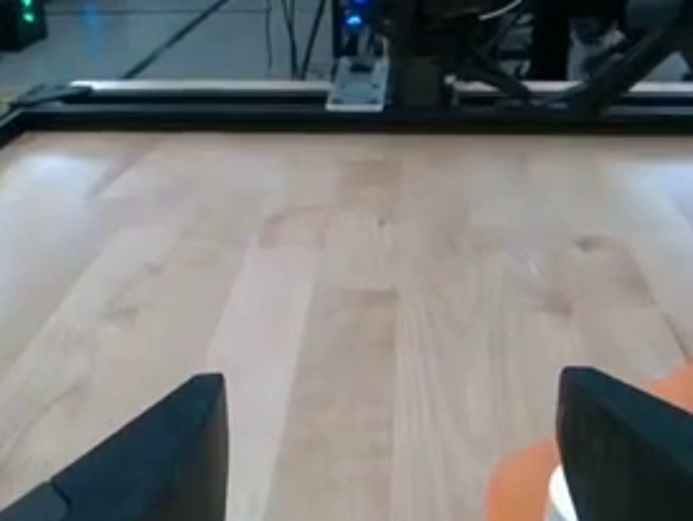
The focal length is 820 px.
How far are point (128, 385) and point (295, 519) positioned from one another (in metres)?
0.12

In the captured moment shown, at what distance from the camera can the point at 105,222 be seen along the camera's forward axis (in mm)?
558

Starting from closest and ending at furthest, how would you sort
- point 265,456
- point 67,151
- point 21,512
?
point 21,512, point 265,456, point 67,151

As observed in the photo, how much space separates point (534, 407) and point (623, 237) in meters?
0.19

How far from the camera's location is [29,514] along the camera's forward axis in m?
0.07

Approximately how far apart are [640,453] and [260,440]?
283mm

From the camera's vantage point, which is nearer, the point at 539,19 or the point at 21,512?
the point at 21,512

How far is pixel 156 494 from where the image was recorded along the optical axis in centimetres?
7.2

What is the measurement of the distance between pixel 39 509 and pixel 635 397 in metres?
0.07

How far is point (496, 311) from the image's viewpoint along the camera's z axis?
1.469 feet

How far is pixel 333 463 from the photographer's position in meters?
0.34

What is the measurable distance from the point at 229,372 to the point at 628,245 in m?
0.27

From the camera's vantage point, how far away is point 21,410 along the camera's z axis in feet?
1.22

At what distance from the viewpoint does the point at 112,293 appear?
469 mm

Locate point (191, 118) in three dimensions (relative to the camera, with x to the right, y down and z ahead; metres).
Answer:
(-0.139, -0.127, 0.729)

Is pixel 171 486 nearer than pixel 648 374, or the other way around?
pixel 171 486

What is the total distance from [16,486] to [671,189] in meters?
0.47

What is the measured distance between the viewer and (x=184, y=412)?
0.09m

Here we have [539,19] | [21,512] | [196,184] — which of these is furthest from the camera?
[539,19]

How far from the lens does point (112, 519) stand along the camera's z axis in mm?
66

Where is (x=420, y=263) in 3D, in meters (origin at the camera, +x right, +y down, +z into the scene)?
(0.043, 0.001, 0.498)

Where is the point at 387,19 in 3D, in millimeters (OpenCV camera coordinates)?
(33, -202, 687)

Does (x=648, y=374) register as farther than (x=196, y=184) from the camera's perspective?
No
